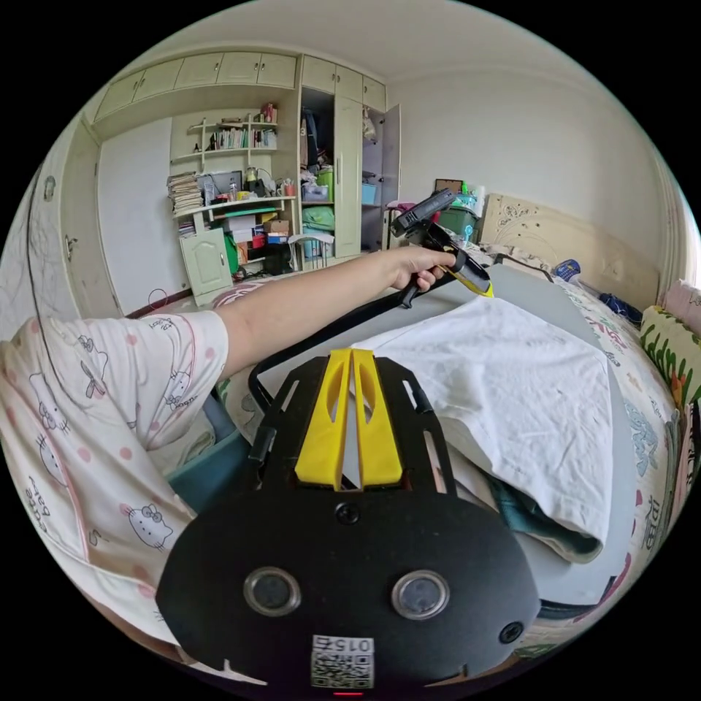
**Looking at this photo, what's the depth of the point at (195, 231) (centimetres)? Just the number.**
161.0

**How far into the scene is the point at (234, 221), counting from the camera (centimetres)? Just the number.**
200.0

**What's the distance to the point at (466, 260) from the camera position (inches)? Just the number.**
11.2

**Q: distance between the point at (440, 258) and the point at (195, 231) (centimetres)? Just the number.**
251.6

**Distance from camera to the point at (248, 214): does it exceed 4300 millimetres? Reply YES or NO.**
NO

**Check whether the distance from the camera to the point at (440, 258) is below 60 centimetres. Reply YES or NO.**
YES

